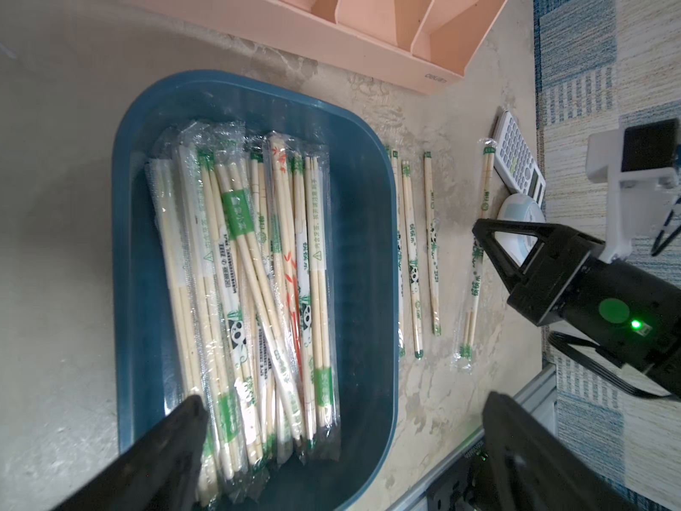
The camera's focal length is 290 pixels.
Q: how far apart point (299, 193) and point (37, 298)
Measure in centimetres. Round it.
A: ~15 centimetres
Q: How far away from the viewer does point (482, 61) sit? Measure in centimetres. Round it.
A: ~39 centimetres
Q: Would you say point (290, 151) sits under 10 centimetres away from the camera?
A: no
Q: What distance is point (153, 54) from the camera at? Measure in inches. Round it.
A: ~7 inches
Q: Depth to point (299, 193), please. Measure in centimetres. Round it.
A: ~21 centimetres
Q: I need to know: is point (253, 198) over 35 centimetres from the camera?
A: no
